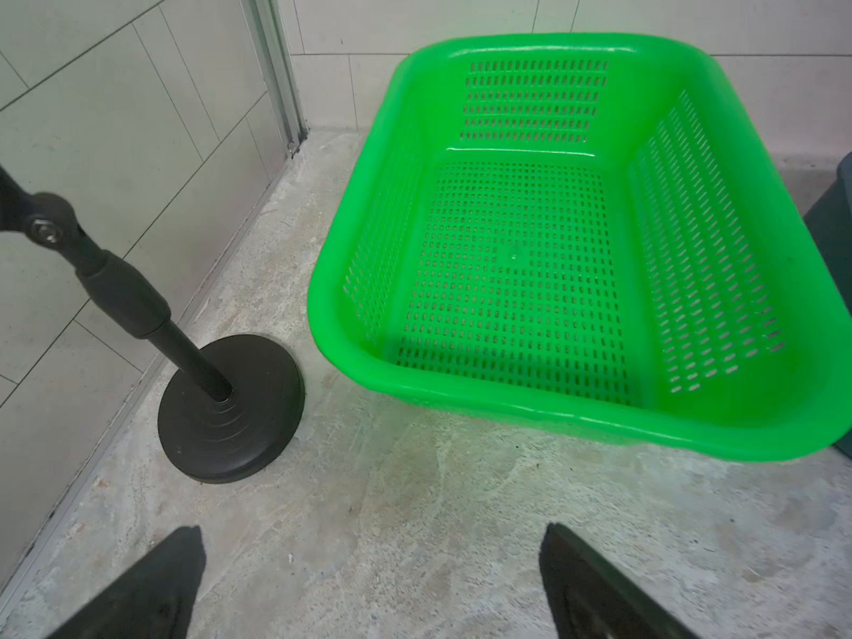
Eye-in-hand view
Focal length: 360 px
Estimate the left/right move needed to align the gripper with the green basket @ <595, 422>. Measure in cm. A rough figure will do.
My estimate is 10 cm right.
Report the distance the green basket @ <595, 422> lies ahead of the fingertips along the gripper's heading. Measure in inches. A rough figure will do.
Something like 2 in.
